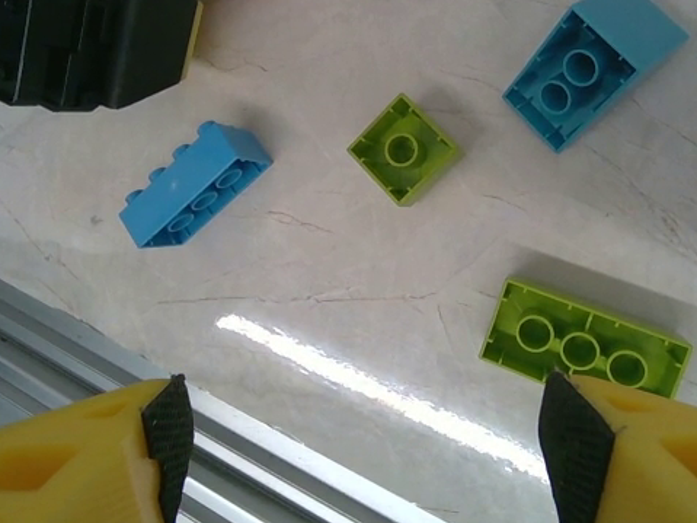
Prompt: With the blue lego seen at (613, 37) as the reference, is the small green lego seen at (406, 152) to its left or right in the image?
A. right
B. left
Response: B. left

Prompt: In this photo, which way must the small green lego seen at (406, 152) travel vertically to reach the blue lego seen at (613, 37): up or down?
A. down
B. up
Response: B. up

